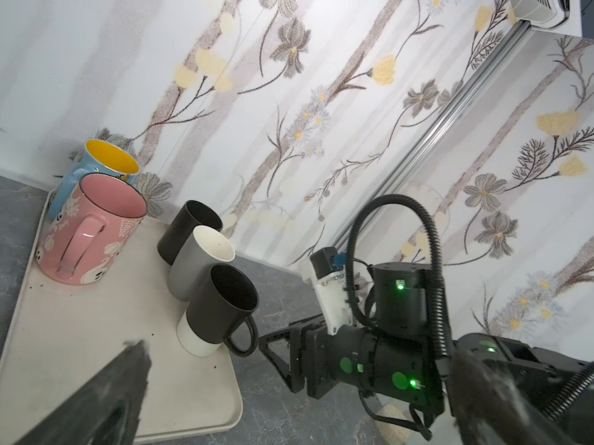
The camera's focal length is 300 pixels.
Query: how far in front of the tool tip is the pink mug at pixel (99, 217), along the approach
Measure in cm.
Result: Roughly 25 cm
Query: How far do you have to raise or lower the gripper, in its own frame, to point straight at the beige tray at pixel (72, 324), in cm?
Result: 20 cm down
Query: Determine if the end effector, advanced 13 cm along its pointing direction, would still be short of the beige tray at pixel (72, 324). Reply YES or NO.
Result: YES
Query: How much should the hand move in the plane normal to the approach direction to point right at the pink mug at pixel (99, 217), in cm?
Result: 23 cm to the left; 10 cm down
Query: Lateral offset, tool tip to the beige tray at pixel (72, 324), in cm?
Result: 26 cm to the left
